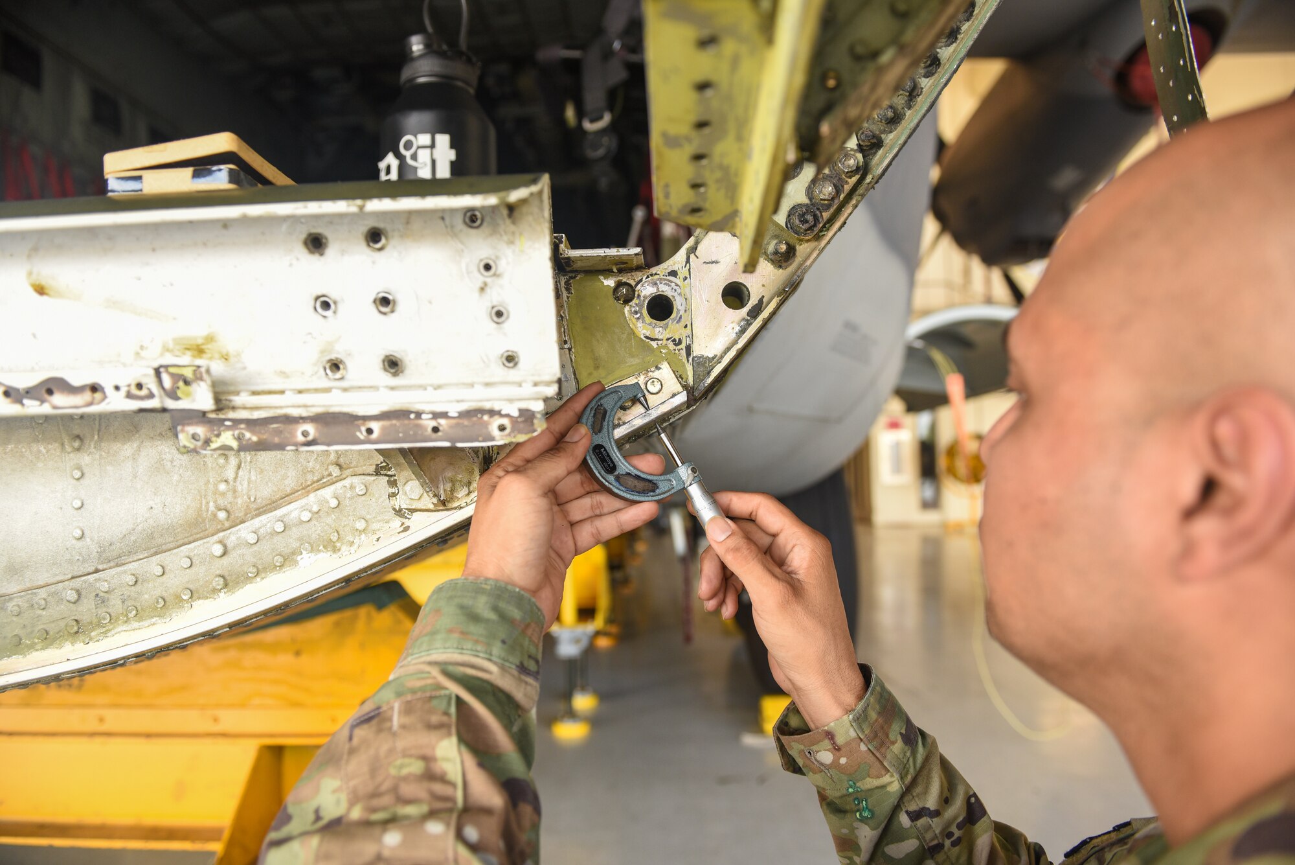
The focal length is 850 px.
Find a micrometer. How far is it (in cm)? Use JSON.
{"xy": [630, 475], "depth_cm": 66.7}
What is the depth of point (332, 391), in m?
0.594
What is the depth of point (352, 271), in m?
0.588
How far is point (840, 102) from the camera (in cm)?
44.6
